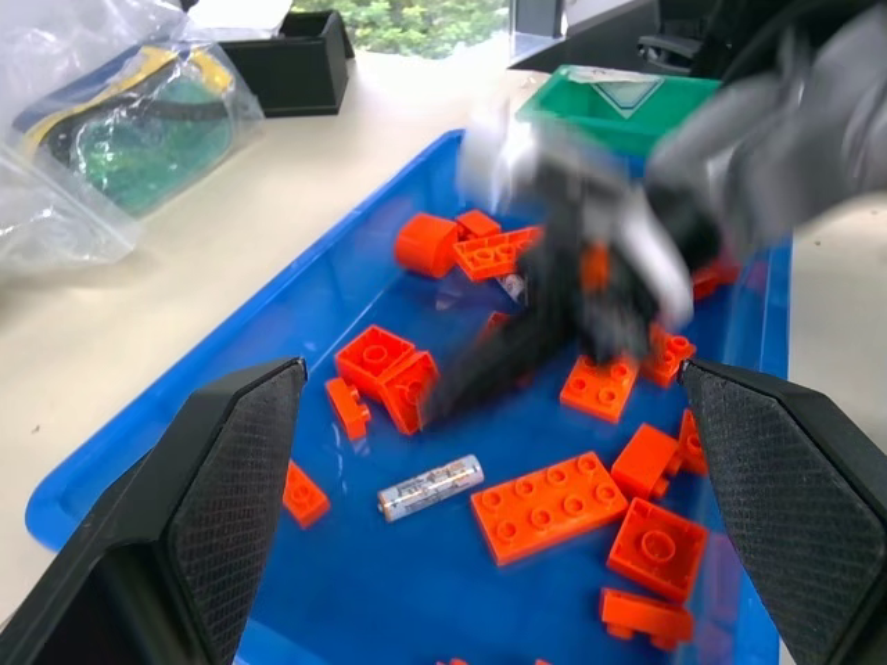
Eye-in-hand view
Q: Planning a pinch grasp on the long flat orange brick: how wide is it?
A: Probably around 0.030 m.
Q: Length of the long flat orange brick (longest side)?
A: Roughly 0.057 m.
